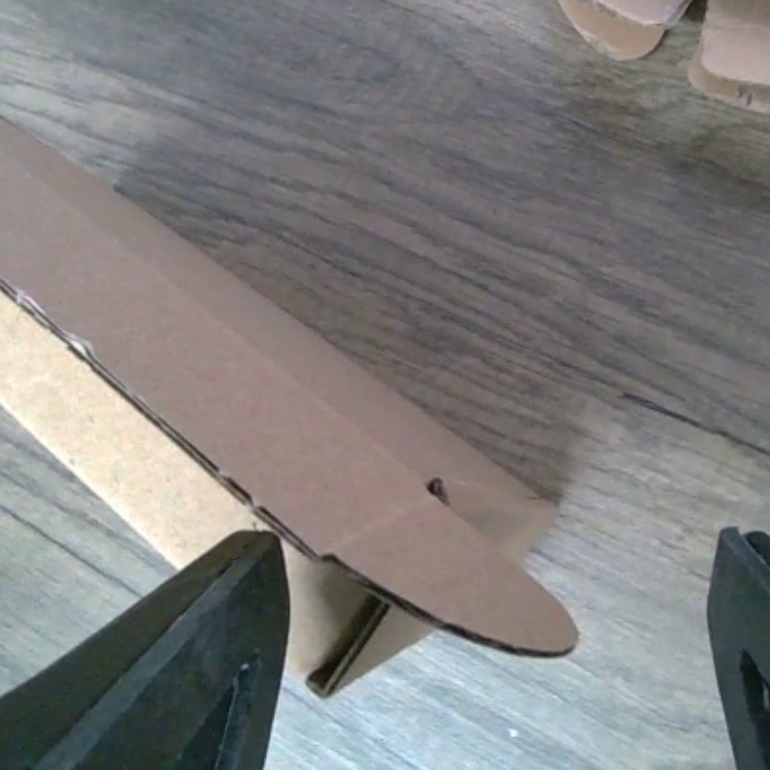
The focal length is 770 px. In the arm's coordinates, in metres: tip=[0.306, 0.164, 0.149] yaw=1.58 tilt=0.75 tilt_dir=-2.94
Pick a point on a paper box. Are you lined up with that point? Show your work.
Paper box: at (212, 420)
Going straight down, the gripper lands at: (498, 577)
Gap right in the picture ≈ -0.031 m
Gap up in the picture ≈ 0.018 m
Picture right, in the arm's axes = (cos(yaw), sin(yaw)) = (cos(1.58), sin(1.58)) = (-0.009, 1.000)
Picture up, in the arm's axes = (-sin(yaw), cos(yaw)) = (-1.000, -0.009)
Move = gap right × picture right + gap up × picture up = -0.031 × (-0.009, 1.000) + 0.018 × (-1.000, -0.009) = (-0.018, -0.031) m
New position = tip + move = (0.306, 0.164) + (-0.018, -0.031) = (0.288, 0.133) m
Distance to move = √((-0.018)² + (-0.031)²) = 0.036 m
Lined up (within 0.02 m)? 0.036 ≥ 0.02, so no
